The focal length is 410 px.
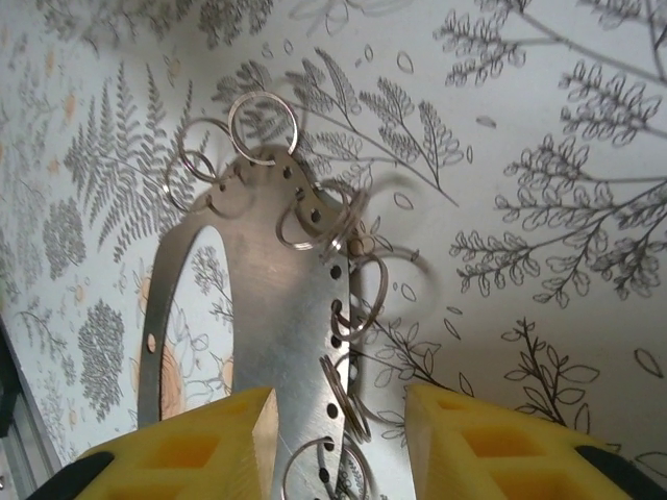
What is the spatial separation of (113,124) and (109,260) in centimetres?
7.3

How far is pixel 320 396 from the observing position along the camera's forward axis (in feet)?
0.40

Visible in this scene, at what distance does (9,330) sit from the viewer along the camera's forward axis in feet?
1.05

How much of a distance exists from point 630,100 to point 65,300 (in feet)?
0.95

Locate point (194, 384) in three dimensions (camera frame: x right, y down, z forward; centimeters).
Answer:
(-5.6, 5.4, 16.1)

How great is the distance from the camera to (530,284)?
86 mm

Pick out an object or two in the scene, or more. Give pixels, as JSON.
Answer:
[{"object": "flat grey metal hoop", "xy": [273, 345]}]

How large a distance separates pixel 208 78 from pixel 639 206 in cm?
15.2

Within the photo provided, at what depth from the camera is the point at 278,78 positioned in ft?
0.45

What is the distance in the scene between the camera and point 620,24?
0.08m

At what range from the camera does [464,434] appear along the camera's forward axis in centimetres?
6.9

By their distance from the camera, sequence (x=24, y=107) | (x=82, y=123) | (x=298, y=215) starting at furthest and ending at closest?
(x=24, y=107)
(x=82, y=123)
(x=298, y=215)

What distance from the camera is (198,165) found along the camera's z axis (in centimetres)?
16.4

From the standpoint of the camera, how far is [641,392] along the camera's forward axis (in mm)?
74

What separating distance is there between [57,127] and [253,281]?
0.23 metres

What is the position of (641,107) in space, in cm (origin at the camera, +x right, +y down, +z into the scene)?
(5.7, -2.7, 7.6)

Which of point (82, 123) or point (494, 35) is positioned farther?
point (82, 123)

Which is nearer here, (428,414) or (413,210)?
(428,414)
